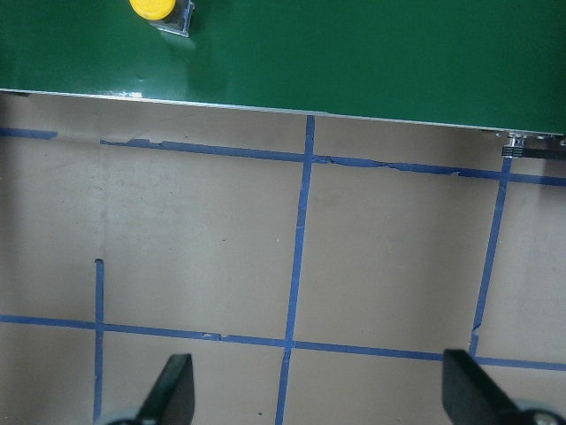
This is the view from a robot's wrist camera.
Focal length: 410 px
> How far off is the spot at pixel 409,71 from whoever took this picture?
0.405 m
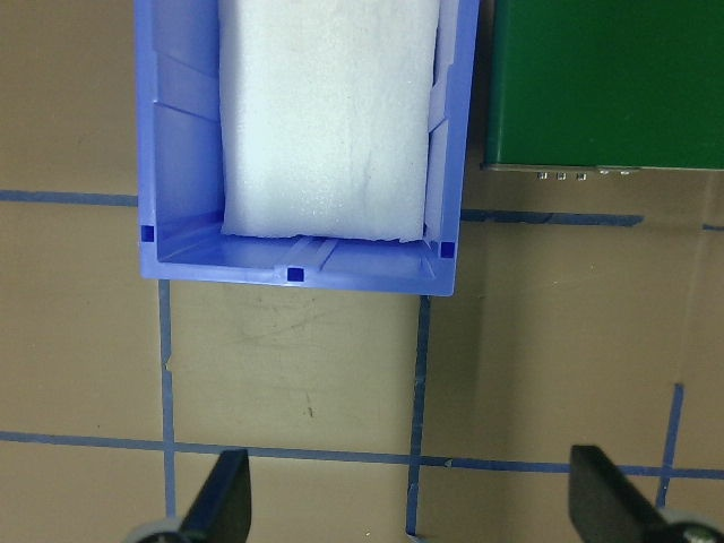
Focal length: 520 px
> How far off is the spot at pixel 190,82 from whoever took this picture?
0.368 m
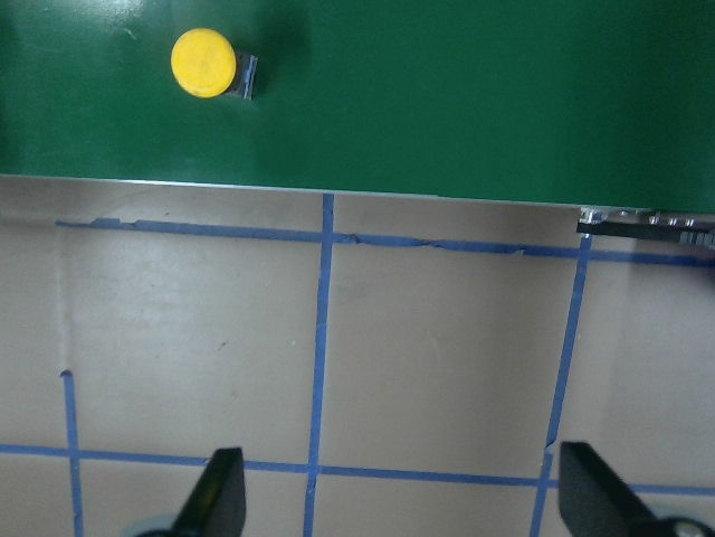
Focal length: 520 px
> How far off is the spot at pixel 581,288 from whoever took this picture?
0.488 m
